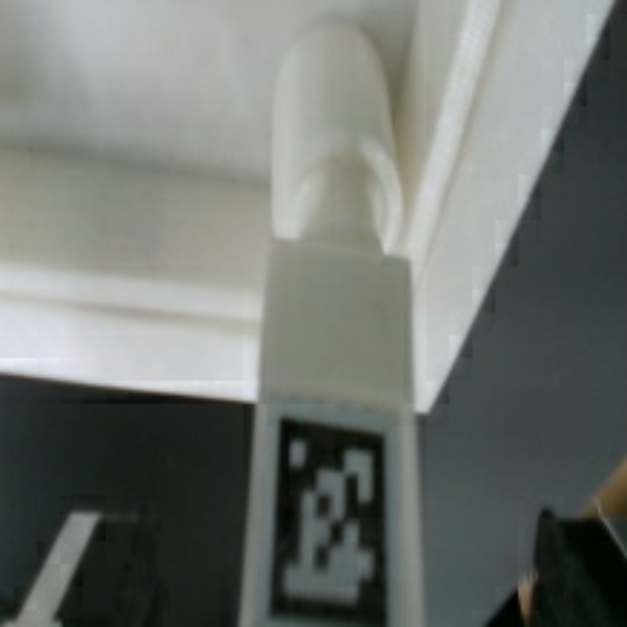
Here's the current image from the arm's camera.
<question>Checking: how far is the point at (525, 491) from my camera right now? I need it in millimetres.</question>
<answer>I'd say 259 mm.</answer>
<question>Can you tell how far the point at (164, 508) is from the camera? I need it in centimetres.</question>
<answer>Approximately 25 cm.</answer>
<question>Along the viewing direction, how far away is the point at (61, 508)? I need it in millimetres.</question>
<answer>The camera is 243 mm from the point at (61, 508).</answer>
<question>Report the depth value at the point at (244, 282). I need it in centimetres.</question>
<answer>About 13 cm from the camera.</answer>
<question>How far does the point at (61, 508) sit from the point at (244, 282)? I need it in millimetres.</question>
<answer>I'd say 171 mm.</answer>
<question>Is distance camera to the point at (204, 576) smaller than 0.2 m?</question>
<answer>No</answer>
